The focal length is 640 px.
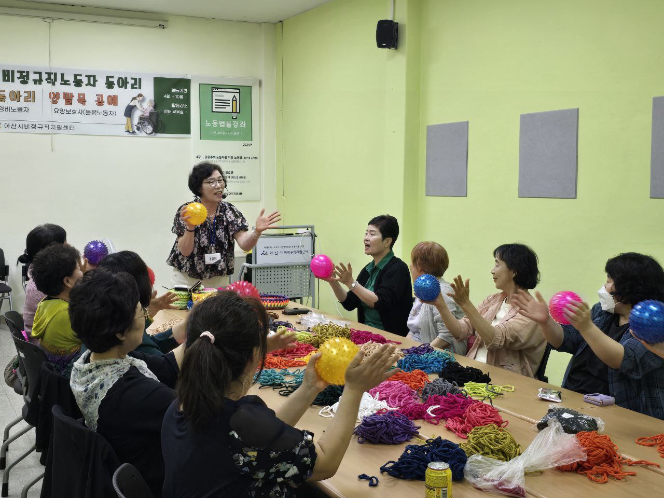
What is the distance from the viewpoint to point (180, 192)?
7363 mm

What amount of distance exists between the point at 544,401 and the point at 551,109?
2.48 meters

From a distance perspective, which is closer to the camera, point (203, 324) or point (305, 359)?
point (203, 324)

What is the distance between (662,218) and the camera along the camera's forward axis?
374cm

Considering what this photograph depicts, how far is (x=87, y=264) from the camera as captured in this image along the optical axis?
4.09 m

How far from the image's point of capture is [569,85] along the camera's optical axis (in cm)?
426

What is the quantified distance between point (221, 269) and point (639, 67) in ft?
9.76

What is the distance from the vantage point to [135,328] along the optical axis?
78.4 inches

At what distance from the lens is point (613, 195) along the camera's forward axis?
4.00 m

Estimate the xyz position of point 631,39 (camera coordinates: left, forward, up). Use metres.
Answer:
(-1.79, 3.84, 1.25)

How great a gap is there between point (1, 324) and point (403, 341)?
5272mm

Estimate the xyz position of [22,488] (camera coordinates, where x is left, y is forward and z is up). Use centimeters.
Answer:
(163, 336, -126)

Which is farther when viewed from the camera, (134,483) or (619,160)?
(619,160)

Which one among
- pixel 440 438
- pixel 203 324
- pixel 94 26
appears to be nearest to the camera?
pixel 203 324

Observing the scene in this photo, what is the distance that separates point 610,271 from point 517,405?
71 centimetres

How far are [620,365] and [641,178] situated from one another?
175cm

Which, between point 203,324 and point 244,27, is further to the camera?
point 244,27

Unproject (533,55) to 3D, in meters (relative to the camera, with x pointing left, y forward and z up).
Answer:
(-1.41, 4.51, 1.36)

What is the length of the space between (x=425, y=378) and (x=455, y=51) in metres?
3.30

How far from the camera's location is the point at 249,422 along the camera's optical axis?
4.99 feet

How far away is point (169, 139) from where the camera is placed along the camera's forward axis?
7.29 m

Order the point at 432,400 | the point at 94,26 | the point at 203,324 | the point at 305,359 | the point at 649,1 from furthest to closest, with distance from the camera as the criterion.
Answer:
the point at 94,26 → the point at 649,1 → the point at 305,359 → the point at 432,400 → the point at 203,324

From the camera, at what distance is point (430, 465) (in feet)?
5.62
